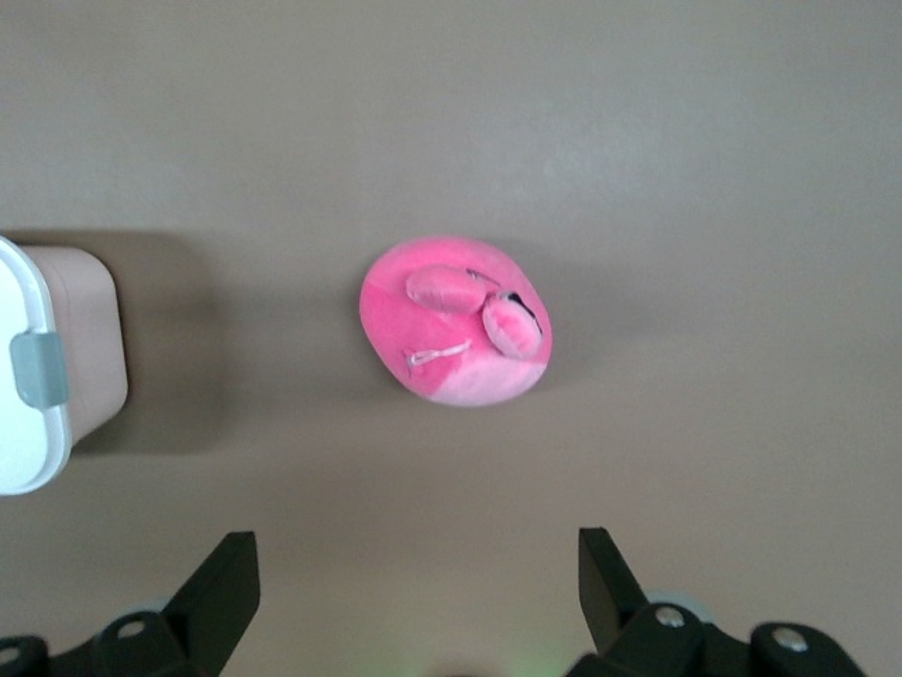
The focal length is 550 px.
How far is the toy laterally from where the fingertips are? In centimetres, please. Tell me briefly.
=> About 1.3 cm right.
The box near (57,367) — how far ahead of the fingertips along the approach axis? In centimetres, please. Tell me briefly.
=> 25.7 cm in the pointing direction.
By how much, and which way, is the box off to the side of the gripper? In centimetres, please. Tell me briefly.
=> That's 29.2 cm left.
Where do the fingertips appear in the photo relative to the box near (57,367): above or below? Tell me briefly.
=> The fingertips appear below the box near (57,367) in the photo.
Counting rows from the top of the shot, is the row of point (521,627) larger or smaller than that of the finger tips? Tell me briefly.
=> The row number is larger for point (521,627).
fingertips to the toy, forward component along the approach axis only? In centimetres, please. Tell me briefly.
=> I'd say 27.1 cm.
